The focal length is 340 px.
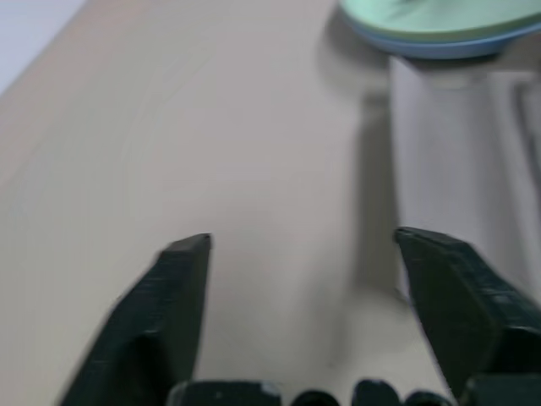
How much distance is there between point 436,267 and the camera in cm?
7.9

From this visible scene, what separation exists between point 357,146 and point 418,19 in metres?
0.11

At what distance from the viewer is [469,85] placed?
20.7cm

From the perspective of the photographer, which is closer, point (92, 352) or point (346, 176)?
point (92, 352)

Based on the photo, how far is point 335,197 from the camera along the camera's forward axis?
0.21 metres

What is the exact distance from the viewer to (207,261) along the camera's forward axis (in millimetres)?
95

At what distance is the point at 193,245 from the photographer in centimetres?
8.4

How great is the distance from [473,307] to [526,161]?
0.14 metres

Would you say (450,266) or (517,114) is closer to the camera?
(450,266)

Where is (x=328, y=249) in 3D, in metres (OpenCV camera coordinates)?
(0.033, 0.026, 0.194)

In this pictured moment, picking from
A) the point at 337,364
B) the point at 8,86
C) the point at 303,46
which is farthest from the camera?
the point at 8,86

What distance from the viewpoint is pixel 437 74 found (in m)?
0.22

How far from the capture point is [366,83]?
247 millimetres

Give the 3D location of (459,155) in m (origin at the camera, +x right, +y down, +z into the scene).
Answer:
(0.107, -0.028, 0.188)

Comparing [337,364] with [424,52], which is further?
[424,52]

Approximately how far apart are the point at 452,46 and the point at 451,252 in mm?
176

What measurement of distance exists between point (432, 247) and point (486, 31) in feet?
0.60

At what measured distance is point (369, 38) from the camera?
0.23 meters

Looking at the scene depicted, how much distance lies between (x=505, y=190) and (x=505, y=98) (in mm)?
60

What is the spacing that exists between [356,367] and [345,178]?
110 mm

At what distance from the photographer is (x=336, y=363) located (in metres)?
0.16

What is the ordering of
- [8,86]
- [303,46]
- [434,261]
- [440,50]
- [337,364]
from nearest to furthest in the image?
1. [434,261]
2. [337,364]
3. [440,50]
4. [303,46]
5. [8,86]

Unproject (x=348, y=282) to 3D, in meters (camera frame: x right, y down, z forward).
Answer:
(0.042, 0.043, 0.181)
